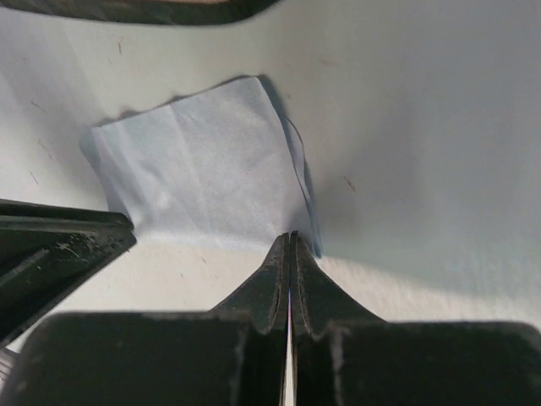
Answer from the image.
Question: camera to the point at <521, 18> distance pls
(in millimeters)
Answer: Around 83 millimeters.

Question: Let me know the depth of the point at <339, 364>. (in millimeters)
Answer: Around 32 millimeters.

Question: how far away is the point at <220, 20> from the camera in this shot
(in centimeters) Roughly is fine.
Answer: Around 8 centimeters.

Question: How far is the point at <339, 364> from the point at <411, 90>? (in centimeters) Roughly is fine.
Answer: Around 9 centimeters.

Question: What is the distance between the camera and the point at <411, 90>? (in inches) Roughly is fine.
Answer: Around 4 inches.

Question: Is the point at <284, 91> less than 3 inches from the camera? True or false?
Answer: False.

